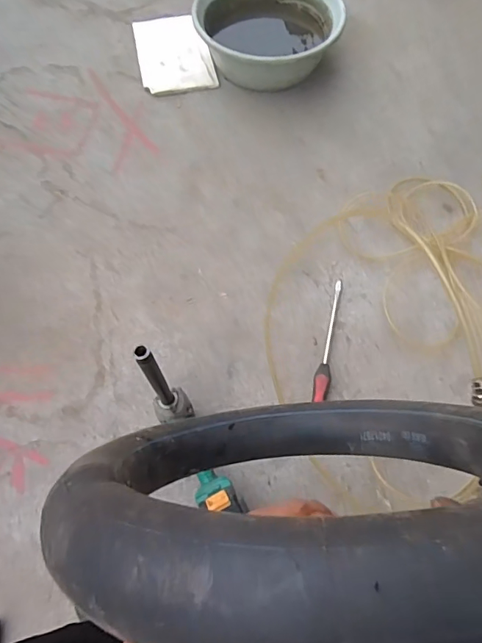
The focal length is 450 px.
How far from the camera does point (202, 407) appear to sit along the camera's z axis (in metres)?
0.825

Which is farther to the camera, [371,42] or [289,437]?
[371,42]

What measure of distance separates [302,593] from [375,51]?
140.5 centimetres

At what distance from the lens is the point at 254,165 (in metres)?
1.041

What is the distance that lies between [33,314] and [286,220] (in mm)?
565

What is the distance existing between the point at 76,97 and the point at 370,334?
3.101 feet

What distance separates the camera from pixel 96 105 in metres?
1.115

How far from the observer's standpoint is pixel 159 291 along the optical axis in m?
0.929

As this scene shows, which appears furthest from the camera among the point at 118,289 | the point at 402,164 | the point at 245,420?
the point at 402,164

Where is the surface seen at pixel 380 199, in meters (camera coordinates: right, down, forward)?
(0.312, -0.274, 1.000)

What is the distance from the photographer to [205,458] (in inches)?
17.09

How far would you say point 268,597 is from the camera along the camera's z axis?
16.0cm

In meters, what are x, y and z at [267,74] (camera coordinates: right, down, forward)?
(0.062, -0.588, 1.045)

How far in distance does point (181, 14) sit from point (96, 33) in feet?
0.808

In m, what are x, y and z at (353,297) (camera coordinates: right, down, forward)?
(0.227, -0.050, 0.913)

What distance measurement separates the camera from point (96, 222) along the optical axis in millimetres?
984

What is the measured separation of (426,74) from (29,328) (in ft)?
3.847

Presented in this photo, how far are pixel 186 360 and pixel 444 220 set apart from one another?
25.19 inches

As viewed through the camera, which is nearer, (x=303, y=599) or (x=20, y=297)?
(x=303, y=599)

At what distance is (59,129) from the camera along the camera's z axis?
1082 millimetres

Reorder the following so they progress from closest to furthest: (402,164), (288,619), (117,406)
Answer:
1. (288,619)
2. (117,406)
3. (402,164)

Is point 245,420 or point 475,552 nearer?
point 475,552

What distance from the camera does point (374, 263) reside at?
0.941 m
